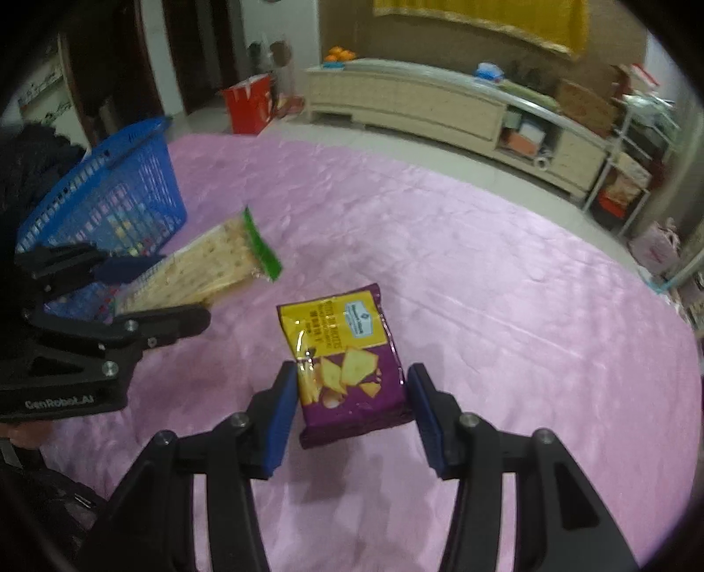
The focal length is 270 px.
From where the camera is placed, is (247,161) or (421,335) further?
(247,161)

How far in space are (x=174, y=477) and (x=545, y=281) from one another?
29.0 centimetres

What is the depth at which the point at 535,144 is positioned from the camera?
35.40 inches

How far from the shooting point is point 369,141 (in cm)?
117.6

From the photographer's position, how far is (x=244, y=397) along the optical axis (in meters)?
0.159

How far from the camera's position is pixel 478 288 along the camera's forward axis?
0.673 feet

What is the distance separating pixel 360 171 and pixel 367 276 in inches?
6.34

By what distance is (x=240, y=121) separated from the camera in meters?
1.193

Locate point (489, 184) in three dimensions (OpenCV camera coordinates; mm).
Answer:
(589, -498, 991)

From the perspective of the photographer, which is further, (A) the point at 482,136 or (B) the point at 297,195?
(A) the point at 482,136

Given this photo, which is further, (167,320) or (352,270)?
(352,270)

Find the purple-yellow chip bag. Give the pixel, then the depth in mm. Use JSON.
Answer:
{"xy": [348, 365], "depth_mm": 105}

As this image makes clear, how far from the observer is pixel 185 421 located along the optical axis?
14.6 cm

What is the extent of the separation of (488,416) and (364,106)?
1.489 meters

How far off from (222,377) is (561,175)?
1.508 m

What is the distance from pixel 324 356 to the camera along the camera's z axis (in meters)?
0.107

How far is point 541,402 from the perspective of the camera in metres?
0.151

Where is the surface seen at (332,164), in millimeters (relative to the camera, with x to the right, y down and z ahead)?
(-27, -168, 308)
